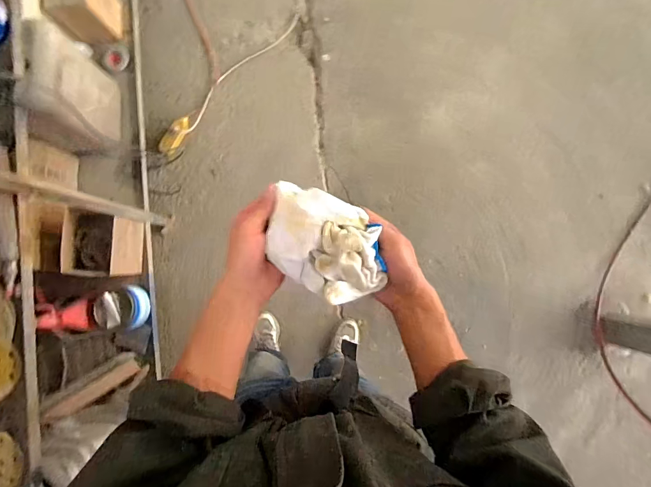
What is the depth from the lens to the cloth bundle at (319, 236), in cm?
38.4
